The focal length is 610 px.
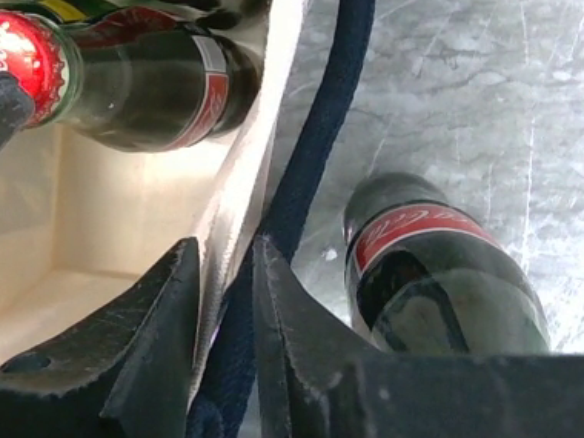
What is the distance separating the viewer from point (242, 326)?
14.1 cm

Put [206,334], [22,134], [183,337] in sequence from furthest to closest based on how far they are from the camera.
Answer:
1. [22,134]
2. [206,334]
3. [183,337]

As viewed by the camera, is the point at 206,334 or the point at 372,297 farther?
the point at 372,297

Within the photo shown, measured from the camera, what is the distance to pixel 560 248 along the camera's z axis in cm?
37.5

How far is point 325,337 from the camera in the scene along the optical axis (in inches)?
3.48

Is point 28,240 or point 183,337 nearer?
point 183,337

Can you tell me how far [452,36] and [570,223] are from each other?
132mm

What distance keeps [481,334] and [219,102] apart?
13.7 centimetres

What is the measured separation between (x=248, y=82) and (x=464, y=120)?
0.15 meters

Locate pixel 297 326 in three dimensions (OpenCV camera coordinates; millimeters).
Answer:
(1, 16, 91)

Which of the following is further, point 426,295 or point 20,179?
point 20,179

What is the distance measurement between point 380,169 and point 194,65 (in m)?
0.18

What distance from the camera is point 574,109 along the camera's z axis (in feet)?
1.18

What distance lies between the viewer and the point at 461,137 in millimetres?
366

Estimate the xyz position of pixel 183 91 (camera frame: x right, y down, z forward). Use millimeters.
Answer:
(-39, -45, 210)

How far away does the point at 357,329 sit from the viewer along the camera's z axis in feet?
0.68

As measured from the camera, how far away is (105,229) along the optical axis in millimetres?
391

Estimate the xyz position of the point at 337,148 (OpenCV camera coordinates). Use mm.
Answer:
(27, -44, 373)

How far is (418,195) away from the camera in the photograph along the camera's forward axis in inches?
11.68

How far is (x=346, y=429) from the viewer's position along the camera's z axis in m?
0.03

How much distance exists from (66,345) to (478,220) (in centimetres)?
32.7

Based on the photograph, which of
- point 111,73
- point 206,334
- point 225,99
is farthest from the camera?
point 225,99
